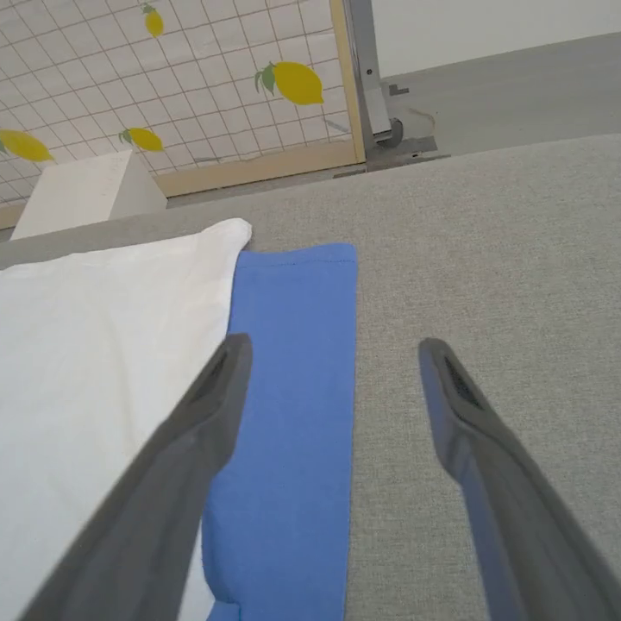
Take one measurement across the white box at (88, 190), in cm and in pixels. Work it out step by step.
Real size: about 25.8 cm
Opposite edges: (27, 203), (152, 178)
Apparent size = sqrt((152 - 27)^2 + (203 - 178)^2) = 127 px
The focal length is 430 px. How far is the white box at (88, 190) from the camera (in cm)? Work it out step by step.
Distance = focal length * real size / apparent size = 430 * 25.8 / 127 = 87.4 cm
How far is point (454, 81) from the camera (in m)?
0.990
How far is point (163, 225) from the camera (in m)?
0.415
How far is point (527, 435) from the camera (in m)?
0.241
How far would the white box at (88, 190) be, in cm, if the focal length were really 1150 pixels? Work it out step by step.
Distance = focal length * real size / apparent size = 1150 * 25.8 / 127 = 233.6 cm
